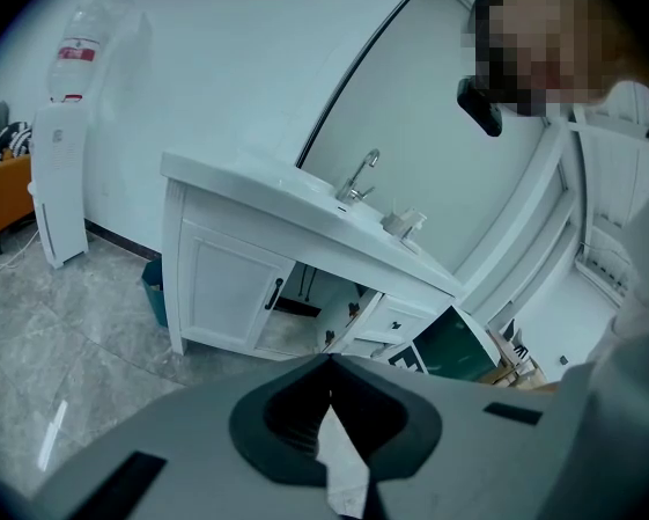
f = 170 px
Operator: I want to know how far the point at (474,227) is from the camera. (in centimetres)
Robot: 116.6
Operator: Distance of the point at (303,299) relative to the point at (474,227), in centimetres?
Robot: 146.3
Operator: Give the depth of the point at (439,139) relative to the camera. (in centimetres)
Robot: 82.5
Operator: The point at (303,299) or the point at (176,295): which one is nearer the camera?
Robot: point at (176,295)
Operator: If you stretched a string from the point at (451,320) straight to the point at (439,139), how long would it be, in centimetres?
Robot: 103.7
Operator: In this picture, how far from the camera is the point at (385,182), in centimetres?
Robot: 94.4
